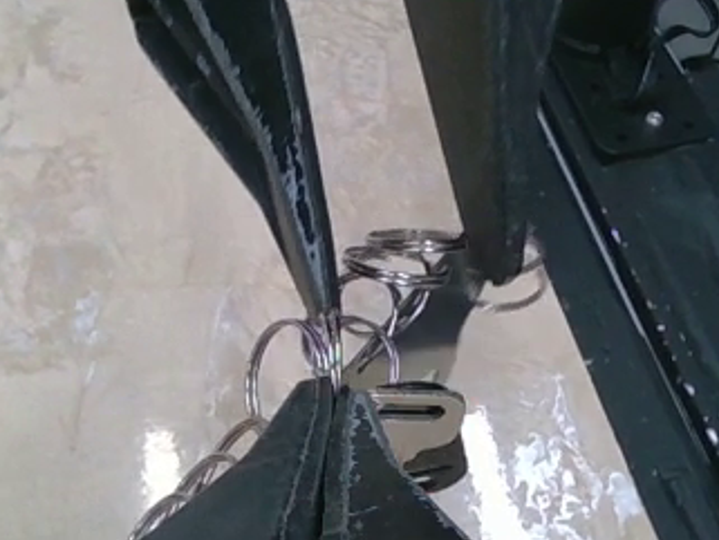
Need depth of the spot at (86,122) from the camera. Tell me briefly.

494 millimetres.

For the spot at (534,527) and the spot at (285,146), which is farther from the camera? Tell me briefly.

The spot at (534,527) lies farther out.

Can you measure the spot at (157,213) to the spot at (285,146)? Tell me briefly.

I get 324 millimetres.

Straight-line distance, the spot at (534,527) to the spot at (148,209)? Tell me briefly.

Around 249 millimetres, point to point.

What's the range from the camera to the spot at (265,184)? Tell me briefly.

Approximately 174 millimetres.

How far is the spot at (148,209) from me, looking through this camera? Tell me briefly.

460 millimetres, roughly.

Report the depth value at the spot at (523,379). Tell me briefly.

Looks like 407 millimetres.

